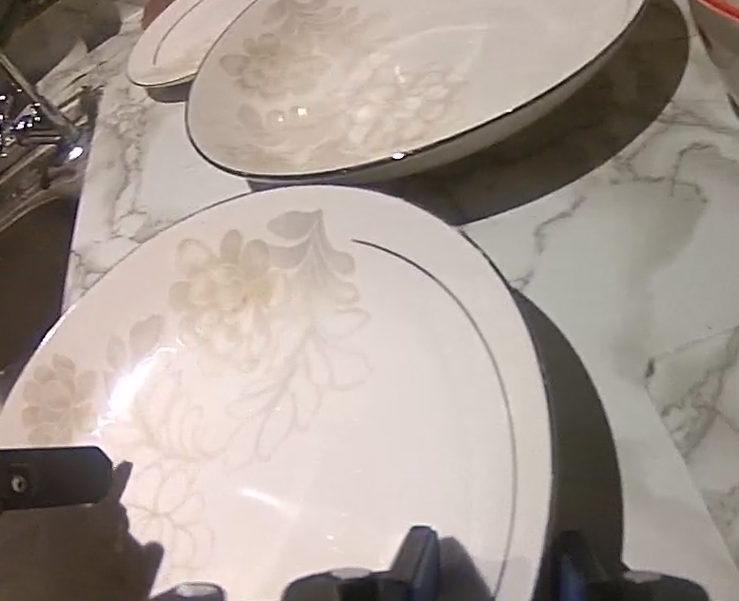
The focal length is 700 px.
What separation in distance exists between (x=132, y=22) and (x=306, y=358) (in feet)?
1.420

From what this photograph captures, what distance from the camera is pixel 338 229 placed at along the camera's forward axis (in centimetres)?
22.5

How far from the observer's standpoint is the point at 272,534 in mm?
190

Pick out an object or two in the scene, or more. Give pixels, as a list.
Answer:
- smaller white plate (226,9)

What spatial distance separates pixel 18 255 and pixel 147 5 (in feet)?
0.696

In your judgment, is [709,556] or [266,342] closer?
[709,556]

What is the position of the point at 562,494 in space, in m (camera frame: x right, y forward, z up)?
(0.050, 0.176, -0.051)

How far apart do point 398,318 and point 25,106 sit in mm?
482

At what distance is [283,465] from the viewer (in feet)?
0.693

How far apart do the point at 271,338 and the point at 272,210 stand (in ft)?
0.140

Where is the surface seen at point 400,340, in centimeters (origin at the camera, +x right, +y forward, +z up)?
(0.9, 20.0, -1.1)

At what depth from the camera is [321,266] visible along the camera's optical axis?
0.747 feet

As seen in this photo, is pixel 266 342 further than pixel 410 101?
No

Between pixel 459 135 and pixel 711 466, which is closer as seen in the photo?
pixel 711 466

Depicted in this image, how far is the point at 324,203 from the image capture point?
0.229 metres

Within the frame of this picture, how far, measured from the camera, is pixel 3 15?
49.3cm

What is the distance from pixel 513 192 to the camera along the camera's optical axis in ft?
0.808

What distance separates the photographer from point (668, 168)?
0.225 m
